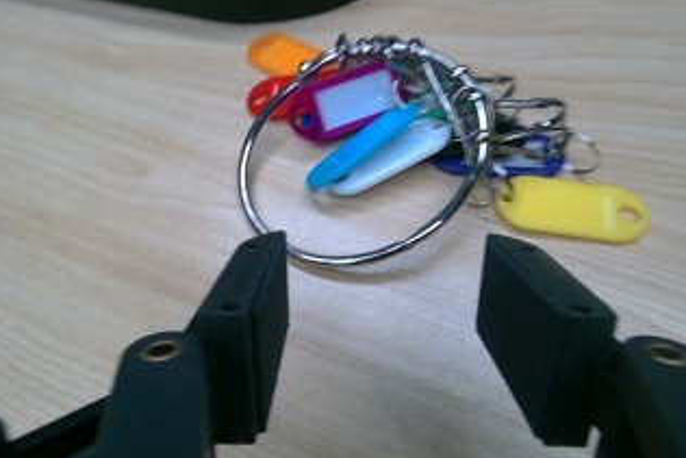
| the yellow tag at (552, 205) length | 4.7 cm |
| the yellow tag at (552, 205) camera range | 15.5 cm |
